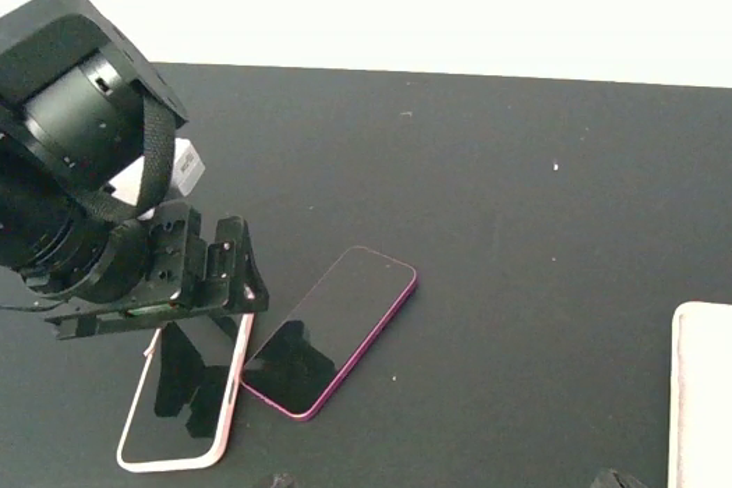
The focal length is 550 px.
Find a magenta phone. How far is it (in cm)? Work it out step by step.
Position in the image: (325, 336)
Endpoints: (268, 404), (388, 257)
Apparent span = √((388 - 268)² + (404 - 257)²) = 190 px
True span ≈ 14.8 cm
Depth = focal length · true span / apparent span = 550 · 14.8 / 190 = 42.8 cm
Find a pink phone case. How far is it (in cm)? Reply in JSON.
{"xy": [405, 294], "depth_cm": 42.2}
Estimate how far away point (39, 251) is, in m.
0.27
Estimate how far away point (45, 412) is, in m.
0.41
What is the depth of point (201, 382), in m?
0.40
